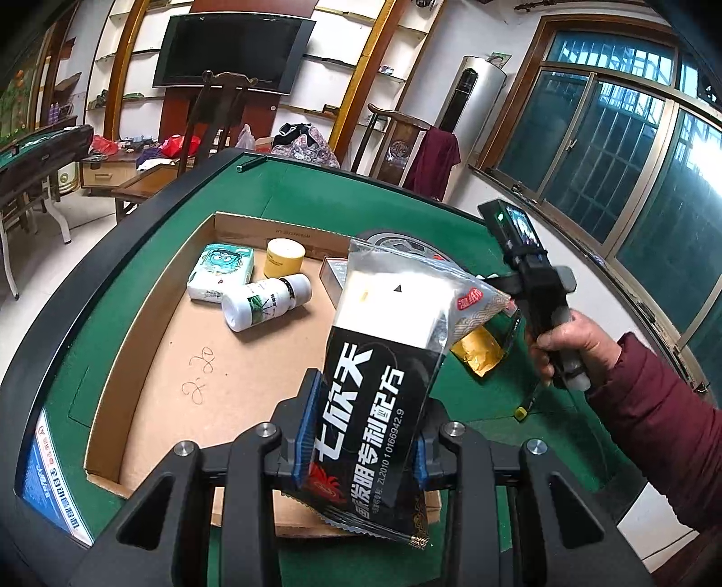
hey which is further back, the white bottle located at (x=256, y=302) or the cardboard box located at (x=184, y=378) That's the white bottle.
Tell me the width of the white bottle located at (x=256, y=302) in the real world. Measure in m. It measures about 0.031m.
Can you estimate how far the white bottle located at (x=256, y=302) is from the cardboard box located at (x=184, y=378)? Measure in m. My estimate is 0.082m.
